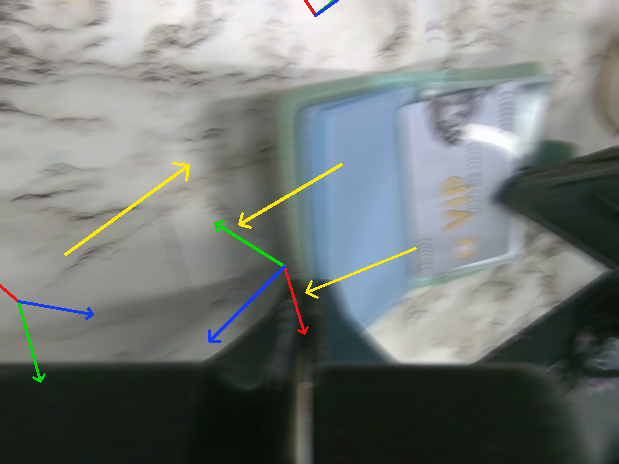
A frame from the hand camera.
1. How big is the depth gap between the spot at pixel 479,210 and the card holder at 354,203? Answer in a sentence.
With the card holder at 354,203 set to zero depth, the spot at pixel 479,210 sits at 4.5 cm.
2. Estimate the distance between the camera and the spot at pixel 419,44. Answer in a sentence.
The camera is separated from the spot at pixel 419,44 by 17.4 cm.
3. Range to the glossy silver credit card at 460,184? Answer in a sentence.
Measured from the camera, the glossy silver credit card at 460,184 is 18.2 cm away.
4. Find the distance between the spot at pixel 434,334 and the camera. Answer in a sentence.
The spot at pixel 434,334 sits 24.3 cm from the camera.
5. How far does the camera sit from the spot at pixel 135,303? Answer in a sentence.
From where the picture was taken, the spot at pixel 135,303 is about 13.5 cm away.
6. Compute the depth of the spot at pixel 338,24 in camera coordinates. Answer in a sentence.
The range from the camera to the spot at pixel 338,24 is 14.9 cm.
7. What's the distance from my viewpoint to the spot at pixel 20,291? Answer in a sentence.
The camera sees the spot at pixel 20,291 at a depth of 11.6 cm.
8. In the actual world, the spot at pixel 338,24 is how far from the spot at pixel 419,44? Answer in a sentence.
The distance separating the spot at pixel 338,24 and the spot at pixel 419,44 is roughly 4.4 cm.
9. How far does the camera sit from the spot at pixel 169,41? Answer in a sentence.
Along the camera's viewing axis, the spot at pixel 169,41 is 12.0 cm out.
